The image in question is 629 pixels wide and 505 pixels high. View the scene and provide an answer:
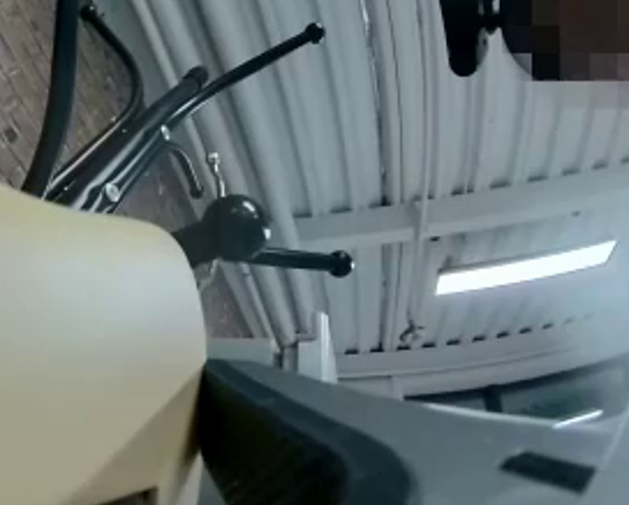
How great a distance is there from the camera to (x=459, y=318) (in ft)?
11.151

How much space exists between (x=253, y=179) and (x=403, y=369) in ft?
9.038

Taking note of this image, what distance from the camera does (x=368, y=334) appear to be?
140.34 inches

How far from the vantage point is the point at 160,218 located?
134.5 cm

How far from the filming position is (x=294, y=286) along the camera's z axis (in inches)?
87.29

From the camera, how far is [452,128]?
6.436ft

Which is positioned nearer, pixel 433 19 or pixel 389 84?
pixel 433 19

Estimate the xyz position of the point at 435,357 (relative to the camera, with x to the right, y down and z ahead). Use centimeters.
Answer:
(122.4, 103.4, 369.7)

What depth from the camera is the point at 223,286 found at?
6.895 ft

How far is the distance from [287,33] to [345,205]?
113.7 centimetres

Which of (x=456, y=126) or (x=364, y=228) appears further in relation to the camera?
(x=364, y=228)

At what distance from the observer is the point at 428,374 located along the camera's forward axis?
11.967ft

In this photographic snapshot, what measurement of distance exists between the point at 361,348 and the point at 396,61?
281.7 centimetres

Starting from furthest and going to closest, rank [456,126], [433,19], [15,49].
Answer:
1. [456,126]
2. [433,19]
3. [15,49]

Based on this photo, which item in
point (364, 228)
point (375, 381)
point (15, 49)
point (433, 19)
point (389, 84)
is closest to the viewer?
point (15, 49)

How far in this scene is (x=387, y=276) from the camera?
9.487ft

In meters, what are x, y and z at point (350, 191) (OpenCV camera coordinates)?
(0.228, -0.372, 2.245)

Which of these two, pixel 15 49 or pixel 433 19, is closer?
pixel 15 49

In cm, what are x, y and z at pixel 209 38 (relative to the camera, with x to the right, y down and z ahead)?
(-34.0, -79.7, 111.2)

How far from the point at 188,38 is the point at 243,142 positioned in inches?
21.06

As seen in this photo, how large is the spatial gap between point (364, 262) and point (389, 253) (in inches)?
7.72

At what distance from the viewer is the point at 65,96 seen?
0.149 meters

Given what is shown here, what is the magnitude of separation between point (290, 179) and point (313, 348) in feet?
5.865
